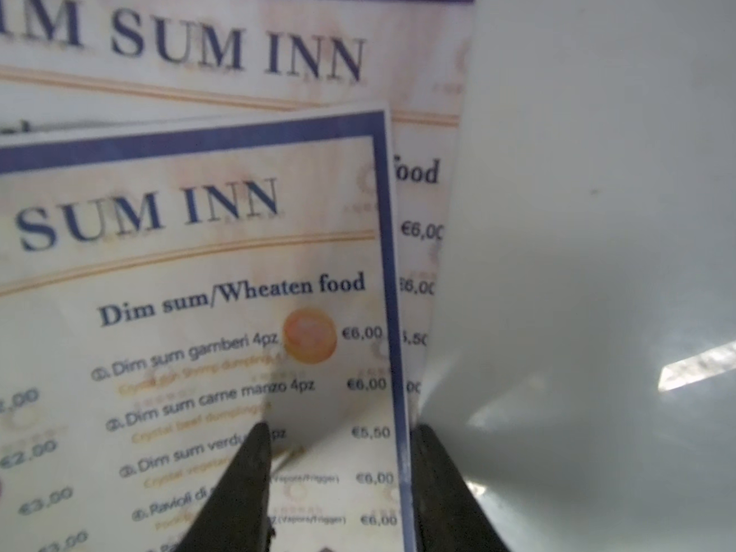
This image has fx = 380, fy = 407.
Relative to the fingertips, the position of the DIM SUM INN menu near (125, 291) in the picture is higher.
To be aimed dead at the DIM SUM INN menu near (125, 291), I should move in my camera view up.
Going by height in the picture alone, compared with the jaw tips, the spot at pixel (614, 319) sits higher.
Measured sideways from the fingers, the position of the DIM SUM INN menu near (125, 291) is 4.4cm left.
